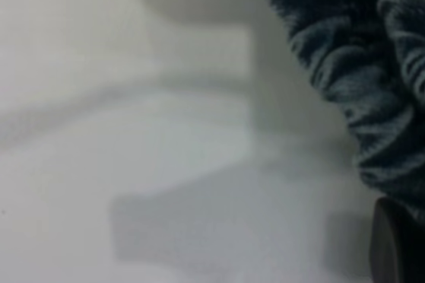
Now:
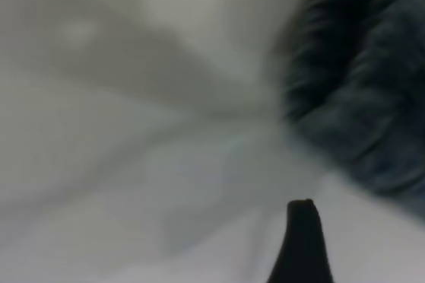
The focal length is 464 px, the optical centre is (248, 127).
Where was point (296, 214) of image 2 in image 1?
on the gripper
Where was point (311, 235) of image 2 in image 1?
on the gripper
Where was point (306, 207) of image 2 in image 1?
on the gripper
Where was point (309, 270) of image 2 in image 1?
on the gripper
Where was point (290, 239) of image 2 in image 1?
on the gripper
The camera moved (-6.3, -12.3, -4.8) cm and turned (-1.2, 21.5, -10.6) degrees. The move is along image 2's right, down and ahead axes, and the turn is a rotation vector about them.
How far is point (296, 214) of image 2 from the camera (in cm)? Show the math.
Match in image 1: it moves with the camera, so can't triangulate
Depth by eye ≈ 11.5 cm
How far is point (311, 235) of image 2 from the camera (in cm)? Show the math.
Match in image 1: it moves with the camera, so can't triangulate
Depth by eye ≈ 10.5 cm
